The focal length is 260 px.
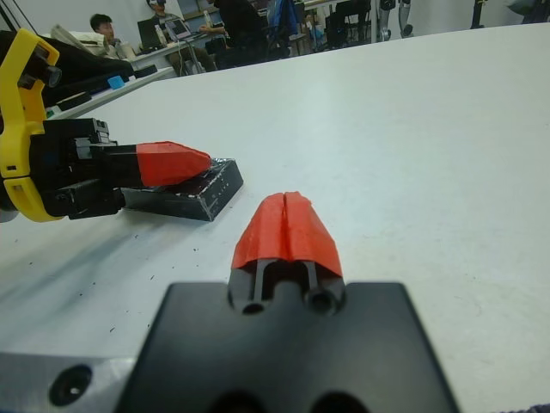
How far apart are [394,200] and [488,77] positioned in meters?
0.237

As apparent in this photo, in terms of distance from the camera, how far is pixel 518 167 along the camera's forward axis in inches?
6.53

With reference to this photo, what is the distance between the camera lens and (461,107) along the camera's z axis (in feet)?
0.795

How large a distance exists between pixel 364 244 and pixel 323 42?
2.331m

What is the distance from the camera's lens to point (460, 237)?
0.137 metres

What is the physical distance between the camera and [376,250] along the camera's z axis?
0.143 meters

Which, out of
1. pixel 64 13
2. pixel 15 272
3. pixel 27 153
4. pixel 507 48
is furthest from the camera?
pixel 64 13

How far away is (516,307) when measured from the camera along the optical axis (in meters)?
0.105

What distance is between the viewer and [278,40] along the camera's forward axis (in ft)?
4.934

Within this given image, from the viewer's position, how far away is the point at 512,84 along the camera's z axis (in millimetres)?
253

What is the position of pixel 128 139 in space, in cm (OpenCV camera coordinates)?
(-24.4, -13.1, 40.3)

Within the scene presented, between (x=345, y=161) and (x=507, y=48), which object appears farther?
(x=507, y=48)

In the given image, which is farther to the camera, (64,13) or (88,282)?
(64,13)

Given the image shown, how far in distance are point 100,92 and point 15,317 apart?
911mm

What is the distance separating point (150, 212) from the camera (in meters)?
0.231

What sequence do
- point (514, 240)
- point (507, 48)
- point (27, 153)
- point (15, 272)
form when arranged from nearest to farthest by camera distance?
point (514, 240) → point (27, 153) → point (15, 272) → point (507, 48)

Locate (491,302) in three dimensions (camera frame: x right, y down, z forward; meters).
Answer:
(0.090, 0.034, 0.110)

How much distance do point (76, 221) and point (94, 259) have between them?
8.2 centimetres

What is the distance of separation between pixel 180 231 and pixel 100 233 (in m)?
0.082

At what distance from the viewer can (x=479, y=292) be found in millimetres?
114

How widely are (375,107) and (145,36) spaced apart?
181.5 centimetres

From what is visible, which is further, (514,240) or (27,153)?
(27,153)

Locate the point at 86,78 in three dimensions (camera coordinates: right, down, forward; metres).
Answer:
(-0.641, -0.469, 0.821)
